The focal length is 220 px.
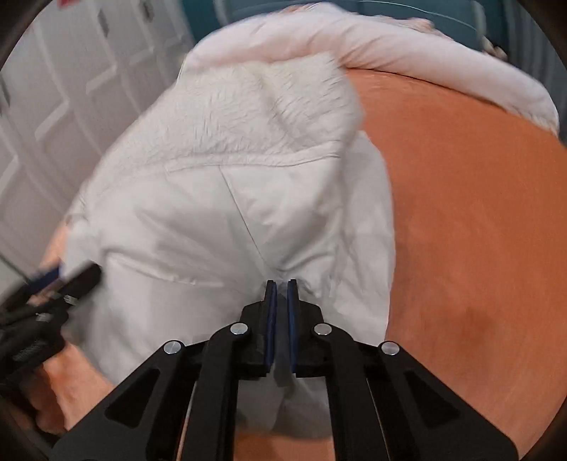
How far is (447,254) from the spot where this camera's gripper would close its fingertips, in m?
0.156

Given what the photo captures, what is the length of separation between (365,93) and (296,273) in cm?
44.7

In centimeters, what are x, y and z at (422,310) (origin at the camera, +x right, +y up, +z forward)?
(11.4, -6.5, 14.5)

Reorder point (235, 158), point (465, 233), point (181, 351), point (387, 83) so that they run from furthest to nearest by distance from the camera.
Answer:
point (387, 83)
point (465, 233)
point (235, 158)
point (181, 351)

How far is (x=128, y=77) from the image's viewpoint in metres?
0.879

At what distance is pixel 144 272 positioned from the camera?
0.106 meters

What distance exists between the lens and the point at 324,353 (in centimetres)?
6.9

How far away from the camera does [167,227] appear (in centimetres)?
11.0

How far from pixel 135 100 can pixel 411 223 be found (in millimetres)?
1633

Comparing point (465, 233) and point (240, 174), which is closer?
point (240, 174)

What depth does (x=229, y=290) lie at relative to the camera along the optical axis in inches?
4.35

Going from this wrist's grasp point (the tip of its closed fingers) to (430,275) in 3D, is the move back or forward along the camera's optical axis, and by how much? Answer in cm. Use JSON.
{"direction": "forward", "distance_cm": 2.9}

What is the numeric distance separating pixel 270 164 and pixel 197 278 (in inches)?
3.00

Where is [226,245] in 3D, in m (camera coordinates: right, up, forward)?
(-0.030, -0.007, 0.116)

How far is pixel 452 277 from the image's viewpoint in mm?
151

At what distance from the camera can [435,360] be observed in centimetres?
11.9

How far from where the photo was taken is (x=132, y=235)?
109 mm

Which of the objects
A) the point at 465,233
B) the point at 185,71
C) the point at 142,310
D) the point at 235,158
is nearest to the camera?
the point at 142,310

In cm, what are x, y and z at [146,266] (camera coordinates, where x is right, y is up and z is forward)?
(-7.8, -2.0, 10.7)

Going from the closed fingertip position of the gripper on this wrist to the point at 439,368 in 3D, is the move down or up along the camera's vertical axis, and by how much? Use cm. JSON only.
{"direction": "down", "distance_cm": 7.1}

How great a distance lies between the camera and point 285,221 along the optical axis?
0.384 ft

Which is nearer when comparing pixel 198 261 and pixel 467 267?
pixel 198 261

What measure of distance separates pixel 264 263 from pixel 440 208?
0.629ft

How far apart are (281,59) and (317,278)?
73.6 centimetres

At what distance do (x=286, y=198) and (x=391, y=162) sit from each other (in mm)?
189

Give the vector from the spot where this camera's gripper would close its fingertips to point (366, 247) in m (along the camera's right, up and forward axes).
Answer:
(0.052, 0.026, 0.004)

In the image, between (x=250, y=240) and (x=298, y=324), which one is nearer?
(x=298, y=324)
